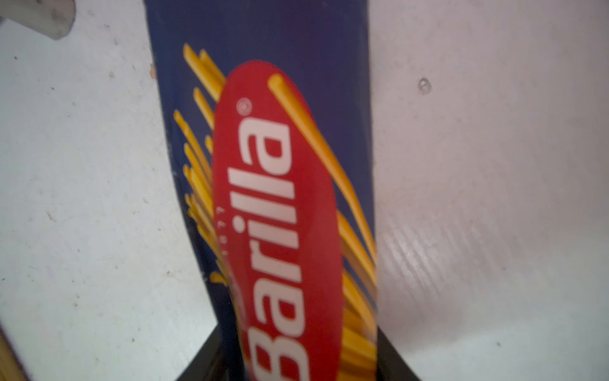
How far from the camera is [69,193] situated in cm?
12.6

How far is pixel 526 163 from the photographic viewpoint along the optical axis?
8.3 cm

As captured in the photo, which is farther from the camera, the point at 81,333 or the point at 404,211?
the point at 81,333

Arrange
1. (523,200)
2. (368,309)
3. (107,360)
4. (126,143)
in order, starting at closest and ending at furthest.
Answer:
(368,309) → (523,200) → (126,143) → (107,360)

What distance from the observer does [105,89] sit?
0.114 meters

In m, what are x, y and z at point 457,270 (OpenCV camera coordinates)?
(0.071, 0.033, 0.092)

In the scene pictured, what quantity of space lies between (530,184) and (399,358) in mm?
81

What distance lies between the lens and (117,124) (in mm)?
114

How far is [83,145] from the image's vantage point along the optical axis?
120 millimetres

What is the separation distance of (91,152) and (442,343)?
20.1 cm

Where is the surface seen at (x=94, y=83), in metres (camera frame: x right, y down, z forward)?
(-0.106, -0.054, 0.114)

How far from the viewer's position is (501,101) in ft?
0.268

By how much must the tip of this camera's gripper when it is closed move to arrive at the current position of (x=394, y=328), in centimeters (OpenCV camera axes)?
(4.9, 1.0, 0.6)

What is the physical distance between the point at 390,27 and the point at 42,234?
22.1cm

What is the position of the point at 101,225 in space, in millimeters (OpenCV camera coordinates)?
(-111, 20, 124)

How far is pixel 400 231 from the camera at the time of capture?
9.4 centimetres

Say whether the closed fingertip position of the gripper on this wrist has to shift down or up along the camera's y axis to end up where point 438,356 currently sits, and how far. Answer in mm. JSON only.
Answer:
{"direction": "down", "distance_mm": 21}

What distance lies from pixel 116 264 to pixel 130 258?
0.44 inches

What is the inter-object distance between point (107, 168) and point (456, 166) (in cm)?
17.3

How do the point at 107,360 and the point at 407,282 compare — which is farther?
the point at 107,360

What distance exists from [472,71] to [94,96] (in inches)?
7.08

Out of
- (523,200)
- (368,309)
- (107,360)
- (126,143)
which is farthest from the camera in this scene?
(107,360)

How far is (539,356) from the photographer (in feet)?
0.293

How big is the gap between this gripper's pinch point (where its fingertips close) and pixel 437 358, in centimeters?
7.2

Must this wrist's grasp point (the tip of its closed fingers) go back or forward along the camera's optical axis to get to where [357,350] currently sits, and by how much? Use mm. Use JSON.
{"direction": "back", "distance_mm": 33}

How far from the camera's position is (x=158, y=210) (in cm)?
11.6
